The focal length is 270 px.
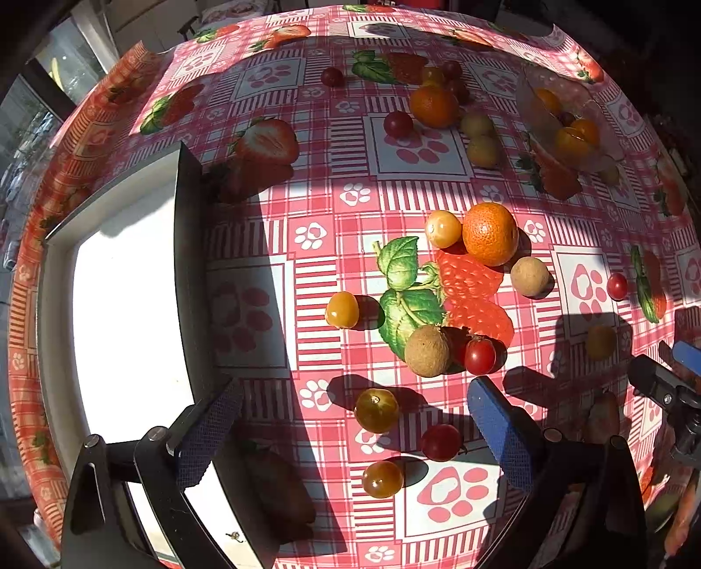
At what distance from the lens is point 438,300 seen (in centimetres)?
15.1

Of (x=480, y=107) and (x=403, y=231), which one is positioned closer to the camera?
(x=403, y=231)

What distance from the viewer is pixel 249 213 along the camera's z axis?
16.5cm

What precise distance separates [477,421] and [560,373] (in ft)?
0.322

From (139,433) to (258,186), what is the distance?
0.663 feet

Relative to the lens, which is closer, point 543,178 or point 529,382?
point 529,382

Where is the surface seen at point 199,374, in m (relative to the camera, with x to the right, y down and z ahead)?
(-0.080, 0.040, 0.120)

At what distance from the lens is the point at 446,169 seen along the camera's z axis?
169 millimetres

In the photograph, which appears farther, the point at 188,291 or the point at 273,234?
the point at 273,234

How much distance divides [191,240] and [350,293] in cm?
10.3

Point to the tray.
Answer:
(52,306)

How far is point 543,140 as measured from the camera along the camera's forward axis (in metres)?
0.164

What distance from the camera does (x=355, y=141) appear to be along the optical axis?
0.175 m

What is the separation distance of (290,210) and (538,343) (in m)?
0.183

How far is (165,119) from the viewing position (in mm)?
196

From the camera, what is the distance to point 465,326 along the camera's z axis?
148 mm

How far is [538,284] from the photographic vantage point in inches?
5.15

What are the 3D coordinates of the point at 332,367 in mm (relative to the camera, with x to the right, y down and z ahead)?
(-11, 38, 146)
